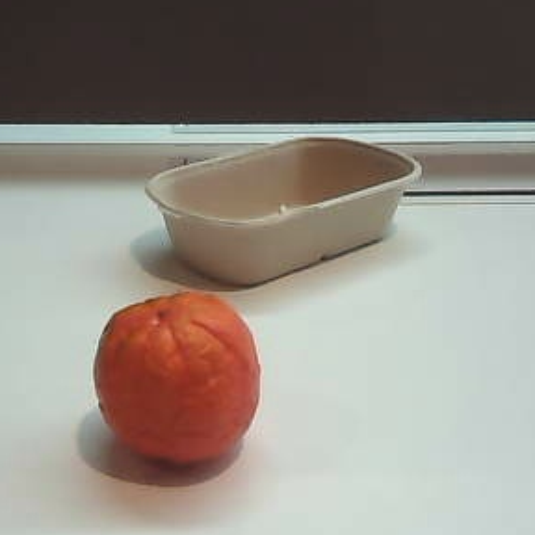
Left or right: which direction should I push the orange seen at column 175, row 361 to close its gap with the photo's centre line?
[A] left [B] right
[B] right
To approach the orange seen at column 175, row 361, should a gripper at the image's centre head left or right in the picture?
[A] left [B] right
[A] left
